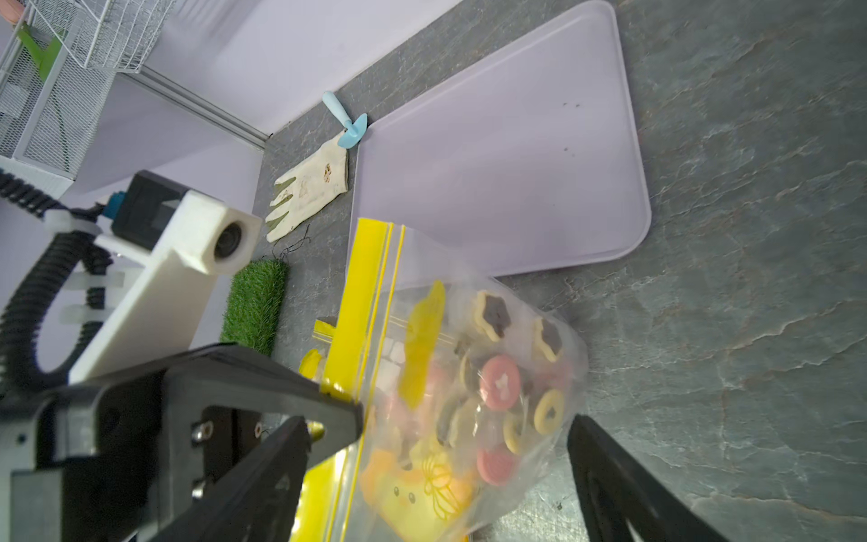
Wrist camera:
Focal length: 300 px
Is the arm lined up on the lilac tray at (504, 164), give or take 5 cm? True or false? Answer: False
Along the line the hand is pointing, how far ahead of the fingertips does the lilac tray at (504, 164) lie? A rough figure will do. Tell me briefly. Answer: 30 cm in the pointing direction.
